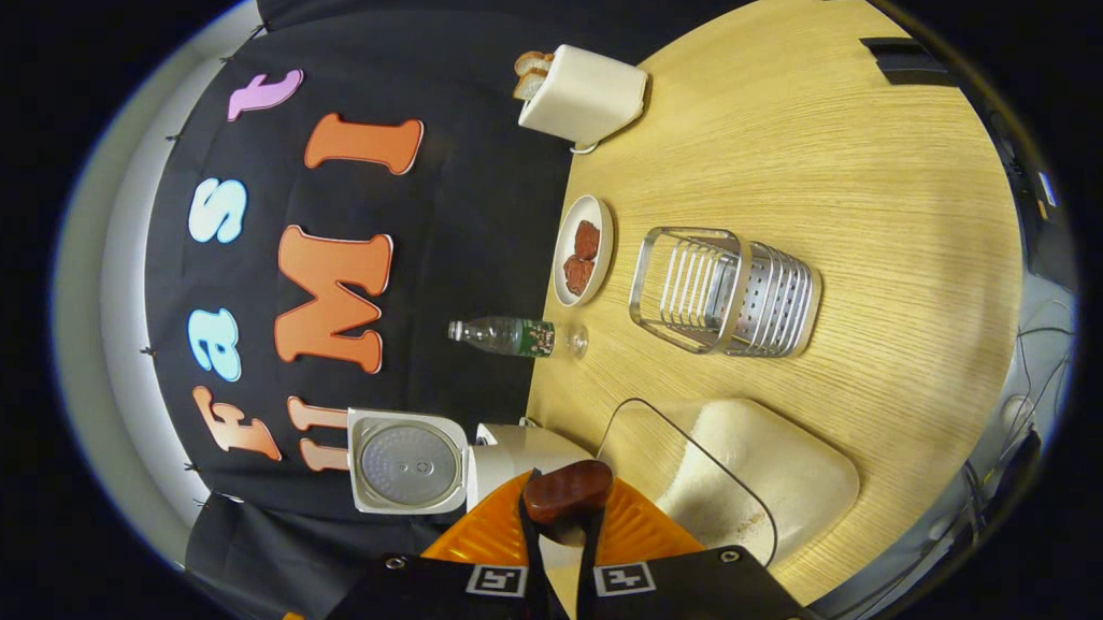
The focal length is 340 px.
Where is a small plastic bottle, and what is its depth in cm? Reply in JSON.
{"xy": [502, 336], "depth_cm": 50.1}
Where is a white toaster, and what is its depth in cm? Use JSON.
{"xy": [584, 95], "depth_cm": 36.2}
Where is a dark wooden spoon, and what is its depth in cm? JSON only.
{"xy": [567, 491], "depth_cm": 10.3}
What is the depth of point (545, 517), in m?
0.097
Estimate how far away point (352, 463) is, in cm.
46.1
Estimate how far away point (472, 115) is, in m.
0.665
